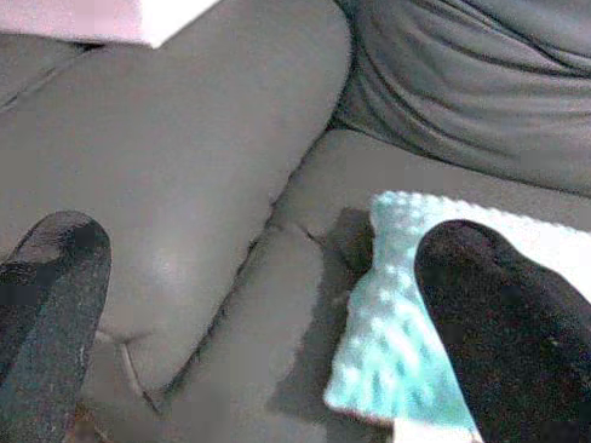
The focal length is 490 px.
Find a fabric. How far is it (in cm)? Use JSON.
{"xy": [174, 142], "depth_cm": 39.9}
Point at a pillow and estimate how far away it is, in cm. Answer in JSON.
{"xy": [392, 372], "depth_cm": 31.4}
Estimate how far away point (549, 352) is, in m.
0.064
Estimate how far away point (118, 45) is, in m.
0.487
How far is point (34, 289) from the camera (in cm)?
7.0
